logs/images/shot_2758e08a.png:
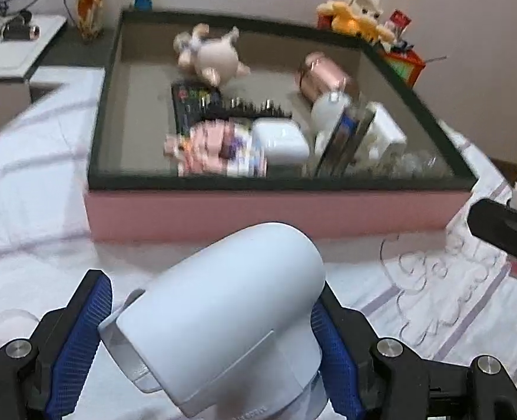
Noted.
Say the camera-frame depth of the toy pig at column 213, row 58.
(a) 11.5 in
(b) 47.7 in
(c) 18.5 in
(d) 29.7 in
(a)
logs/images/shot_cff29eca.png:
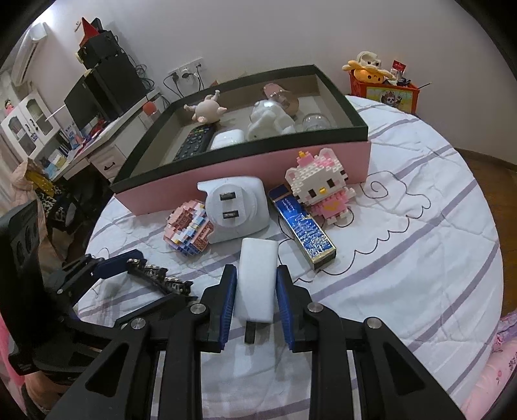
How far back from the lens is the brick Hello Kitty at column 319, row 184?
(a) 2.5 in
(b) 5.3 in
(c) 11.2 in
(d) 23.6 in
(b)
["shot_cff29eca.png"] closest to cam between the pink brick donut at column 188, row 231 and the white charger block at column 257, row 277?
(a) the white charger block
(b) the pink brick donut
(a)
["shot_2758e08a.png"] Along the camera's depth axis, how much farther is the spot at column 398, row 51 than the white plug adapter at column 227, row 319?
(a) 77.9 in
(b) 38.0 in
(b)
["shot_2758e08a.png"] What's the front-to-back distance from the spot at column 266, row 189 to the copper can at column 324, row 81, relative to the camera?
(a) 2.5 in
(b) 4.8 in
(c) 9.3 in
(b)
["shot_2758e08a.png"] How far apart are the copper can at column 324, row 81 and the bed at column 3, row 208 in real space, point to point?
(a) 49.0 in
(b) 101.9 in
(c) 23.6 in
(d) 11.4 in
(d)
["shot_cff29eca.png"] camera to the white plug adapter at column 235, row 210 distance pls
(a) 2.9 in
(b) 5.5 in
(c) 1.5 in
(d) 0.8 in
(b)
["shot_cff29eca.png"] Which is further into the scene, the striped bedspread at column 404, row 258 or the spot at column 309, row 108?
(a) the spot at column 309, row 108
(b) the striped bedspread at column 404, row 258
(a)
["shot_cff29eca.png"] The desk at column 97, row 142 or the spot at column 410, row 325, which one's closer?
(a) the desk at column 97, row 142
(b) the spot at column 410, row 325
(b)
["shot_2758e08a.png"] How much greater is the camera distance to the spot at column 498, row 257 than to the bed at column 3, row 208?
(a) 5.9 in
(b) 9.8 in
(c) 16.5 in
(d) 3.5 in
(d)
